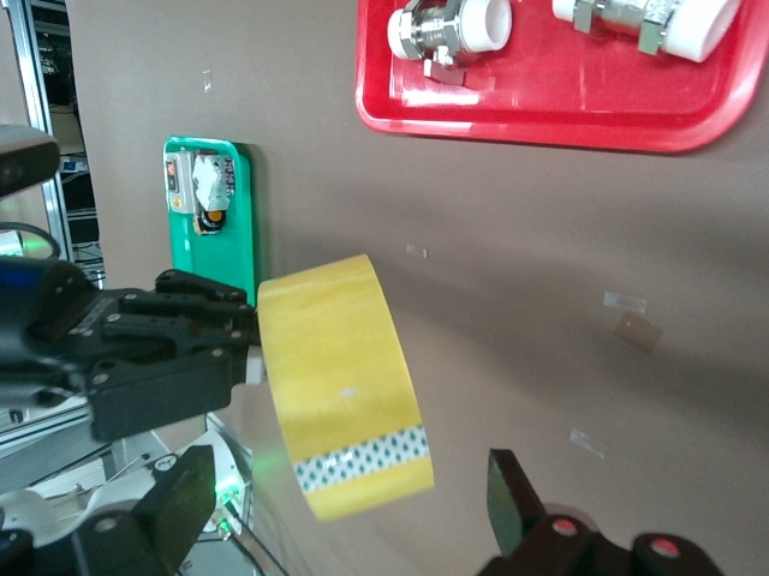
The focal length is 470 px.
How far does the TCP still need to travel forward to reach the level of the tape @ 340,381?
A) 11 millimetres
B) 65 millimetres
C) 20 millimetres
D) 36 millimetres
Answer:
D
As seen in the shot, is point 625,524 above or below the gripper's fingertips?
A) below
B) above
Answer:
A
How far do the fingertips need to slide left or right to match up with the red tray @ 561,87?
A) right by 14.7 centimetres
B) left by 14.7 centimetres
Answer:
A
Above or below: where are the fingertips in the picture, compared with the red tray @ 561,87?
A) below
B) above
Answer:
A
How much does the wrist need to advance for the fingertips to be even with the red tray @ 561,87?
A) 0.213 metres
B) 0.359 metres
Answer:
A
